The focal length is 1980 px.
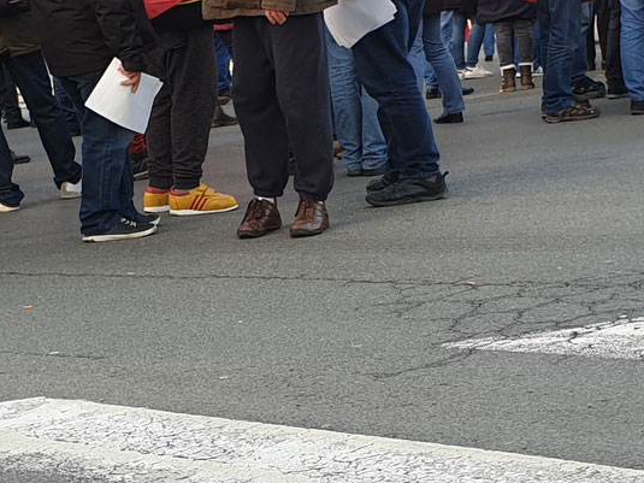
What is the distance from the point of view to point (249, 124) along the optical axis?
29.2 feet

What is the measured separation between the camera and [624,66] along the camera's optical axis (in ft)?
43.1

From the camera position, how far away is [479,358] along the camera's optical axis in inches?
221

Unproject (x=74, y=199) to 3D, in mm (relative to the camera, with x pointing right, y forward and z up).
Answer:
(-1472, 11778, 247)

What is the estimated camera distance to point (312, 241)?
8454mm

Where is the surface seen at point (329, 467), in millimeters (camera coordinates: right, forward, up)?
(17, 4519, -520)

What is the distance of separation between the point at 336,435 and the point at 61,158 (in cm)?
697

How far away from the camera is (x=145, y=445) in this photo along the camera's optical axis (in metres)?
4.98

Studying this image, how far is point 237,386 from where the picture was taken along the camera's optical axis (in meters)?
5.63

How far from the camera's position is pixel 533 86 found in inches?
727

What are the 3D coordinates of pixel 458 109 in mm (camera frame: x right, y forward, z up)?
(952, 13918, 921)

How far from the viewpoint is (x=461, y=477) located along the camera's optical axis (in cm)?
432

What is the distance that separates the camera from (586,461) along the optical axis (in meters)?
4.36

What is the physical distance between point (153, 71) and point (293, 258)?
4.57ft
